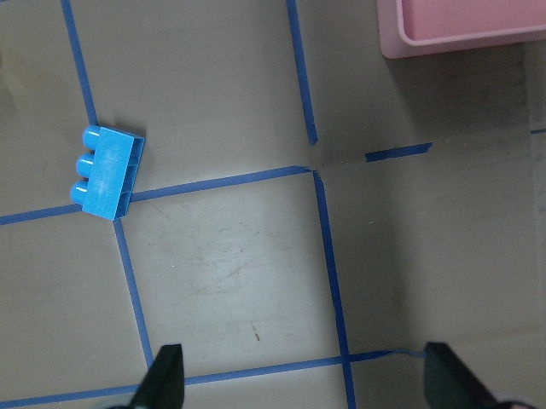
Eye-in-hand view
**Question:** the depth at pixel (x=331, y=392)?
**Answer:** ~0.491 m

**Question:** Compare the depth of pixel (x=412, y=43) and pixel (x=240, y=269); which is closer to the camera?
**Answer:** Pixel (x=412, y=43)

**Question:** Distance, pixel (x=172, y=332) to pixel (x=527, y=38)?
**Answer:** ~0.486 m

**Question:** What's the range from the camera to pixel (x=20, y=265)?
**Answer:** ~0.476 m

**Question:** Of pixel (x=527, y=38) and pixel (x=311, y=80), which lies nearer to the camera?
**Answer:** Pixel (x=527, y=38)

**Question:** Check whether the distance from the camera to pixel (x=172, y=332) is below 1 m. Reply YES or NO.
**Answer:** YES

